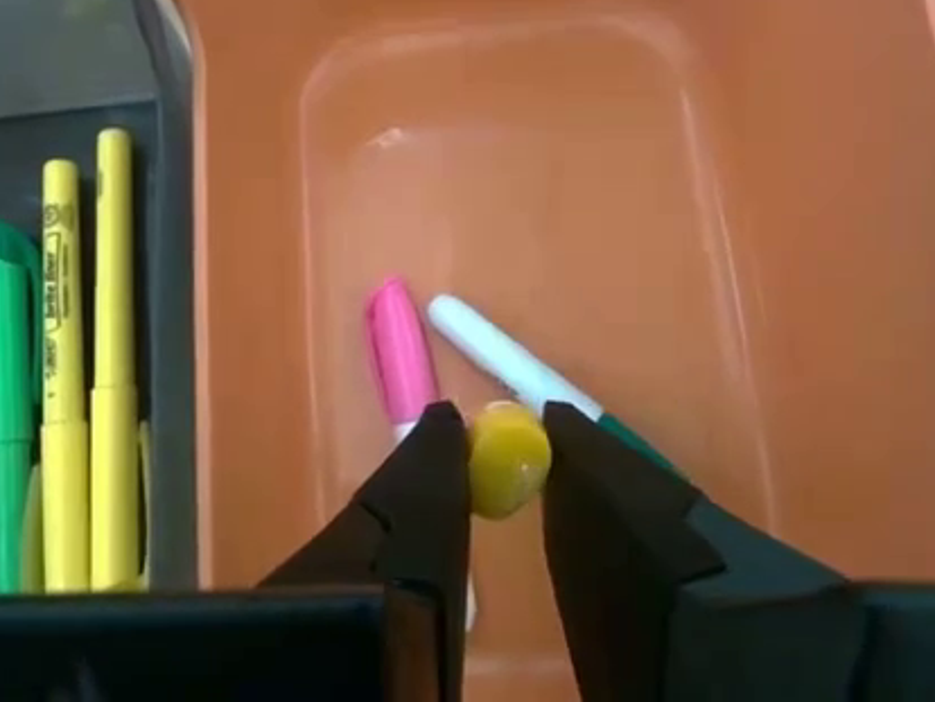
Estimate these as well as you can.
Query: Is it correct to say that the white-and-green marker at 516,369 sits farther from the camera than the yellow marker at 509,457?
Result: yes
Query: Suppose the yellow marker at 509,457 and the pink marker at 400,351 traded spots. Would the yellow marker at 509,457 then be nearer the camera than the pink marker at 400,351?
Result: no
